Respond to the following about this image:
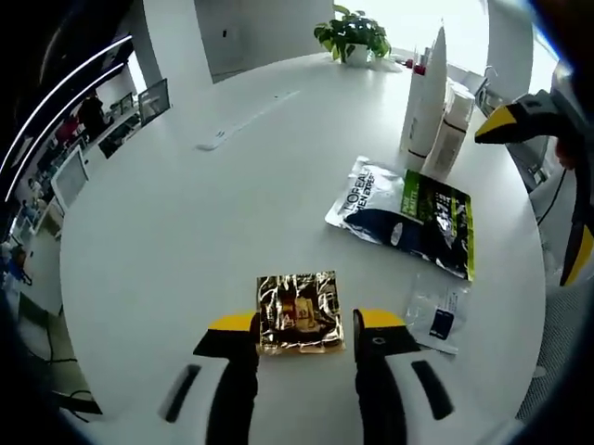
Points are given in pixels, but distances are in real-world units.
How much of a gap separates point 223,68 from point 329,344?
3627 millimetres

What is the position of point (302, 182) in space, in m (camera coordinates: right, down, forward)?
(0.001, -0.045, 0.215)

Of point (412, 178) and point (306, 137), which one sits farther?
point (306, 137)

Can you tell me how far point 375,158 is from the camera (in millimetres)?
232

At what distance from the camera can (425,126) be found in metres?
0.15

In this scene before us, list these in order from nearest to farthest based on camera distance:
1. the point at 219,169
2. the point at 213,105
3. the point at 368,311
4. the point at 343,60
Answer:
the point at 368,311 < the point at 219,169 < the point at 213,105 < the point at 343,60

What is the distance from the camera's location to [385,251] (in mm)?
157

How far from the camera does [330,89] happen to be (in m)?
0.42

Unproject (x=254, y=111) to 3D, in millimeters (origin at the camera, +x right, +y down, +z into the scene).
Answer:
(-98, -237, 362)

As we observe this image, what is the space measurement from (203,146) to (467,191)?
420mm

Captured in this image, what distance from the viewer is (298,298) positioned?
0.393 ft

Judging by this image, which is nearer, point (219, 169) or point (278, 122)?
point (219, 169)

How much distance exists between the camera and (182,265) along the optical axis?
0.544 ft

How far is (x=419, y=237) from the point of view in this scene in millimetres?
156

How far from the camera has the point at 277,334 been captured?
0.359ft

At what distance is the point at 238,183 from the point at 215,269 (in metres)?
0.11

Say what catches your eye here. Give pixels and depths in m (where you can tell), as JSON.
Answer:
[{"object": "square crinkled gold foil sachet", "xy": [299, 311], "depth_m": 0.115}, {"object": "shorter white tube", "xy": [449, 134], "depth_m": 0.143}, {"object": "tall tapered white bottle", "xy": [426, 92], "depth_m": 0.125}, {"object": "potted green plant", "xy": [352, 37]}, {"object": "dark label", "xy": [439, 318], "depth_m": 0.114}, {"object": "round white table", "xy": [186, 232], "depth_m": 0.190}]

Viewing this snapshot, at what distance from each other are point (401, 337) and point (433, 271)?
10.6cm
